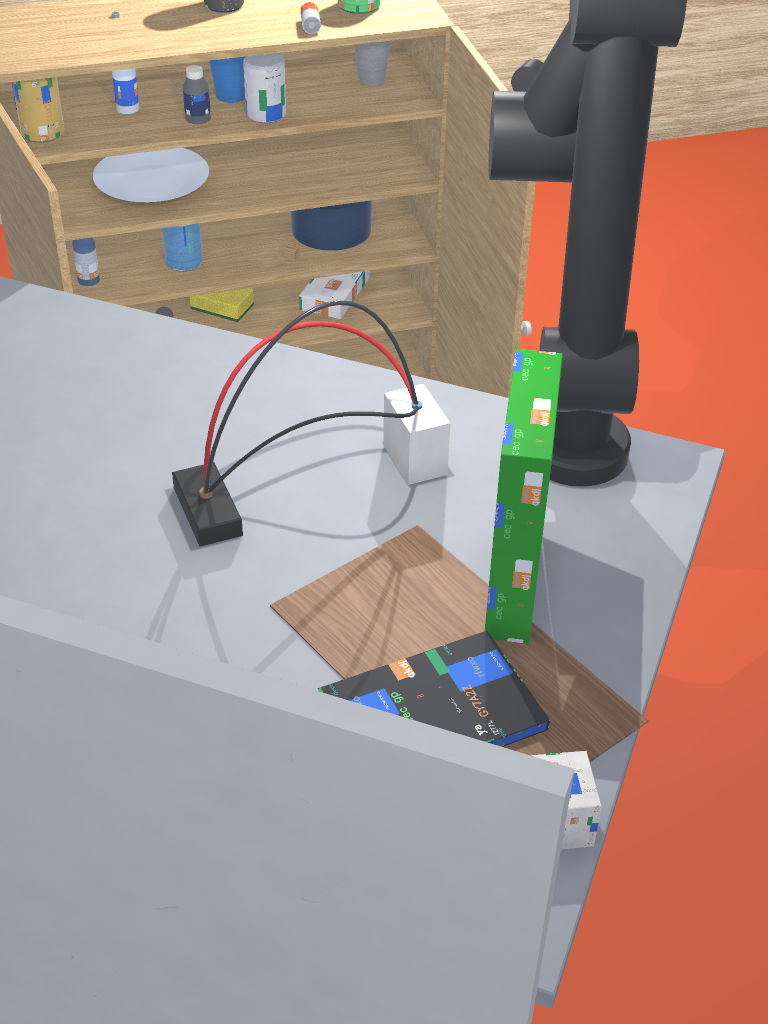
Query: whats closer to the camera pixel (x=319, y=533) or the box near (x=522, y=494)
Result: the box near (x=522, y=494)
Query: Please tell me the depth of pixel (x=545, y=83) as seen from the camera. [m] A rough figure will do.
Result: around 1.6 m
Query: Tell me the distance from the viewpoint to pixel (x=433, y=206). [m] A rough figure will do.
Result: around 2.9 m
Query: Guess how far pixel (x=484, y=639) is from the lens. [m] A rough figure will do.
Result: around 1.6 m
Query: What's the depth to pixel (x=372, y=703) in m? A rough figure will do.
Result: around 1.6 m
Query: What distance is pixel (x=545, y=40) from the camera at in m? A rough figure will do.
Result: around 3.7 m
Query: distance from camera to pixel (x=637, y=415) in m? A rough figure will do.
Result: around 3.1 m
